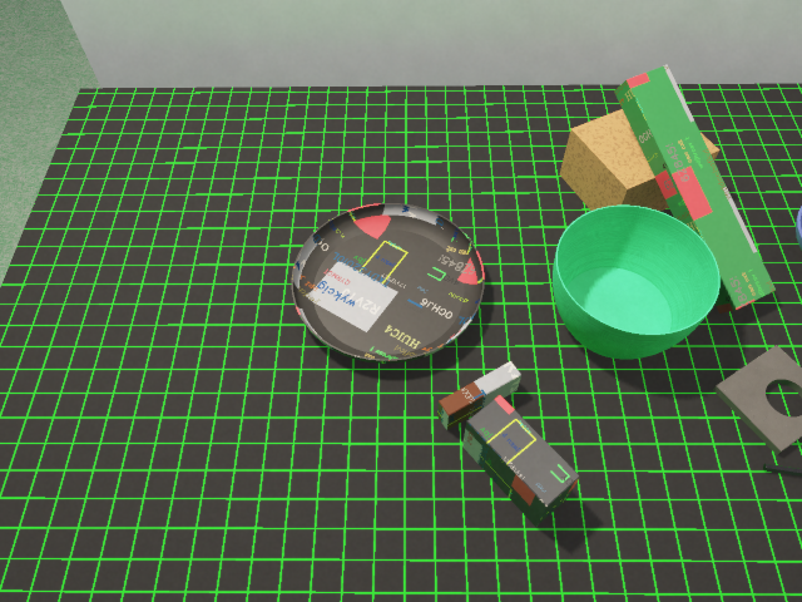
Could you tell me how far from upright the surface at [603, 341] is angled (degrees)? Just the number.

10

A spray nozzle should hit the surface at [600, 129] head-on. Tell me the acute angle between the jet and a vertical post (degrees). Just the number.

0

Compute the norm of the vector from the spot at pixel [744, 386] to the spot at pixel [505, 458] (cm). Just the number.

25.1

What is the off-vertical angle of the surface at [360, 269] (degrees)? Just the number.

90

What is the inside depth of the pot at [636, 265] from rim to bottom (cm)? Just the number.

7.5

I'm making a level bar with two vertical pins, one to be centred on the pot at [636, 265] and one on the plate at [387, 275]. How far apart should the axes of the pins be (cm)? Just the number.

22.9

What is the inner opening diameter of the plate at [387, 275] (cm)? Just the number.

18.8

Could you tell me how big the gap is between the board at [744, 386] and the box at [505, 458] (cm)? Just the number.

18.0

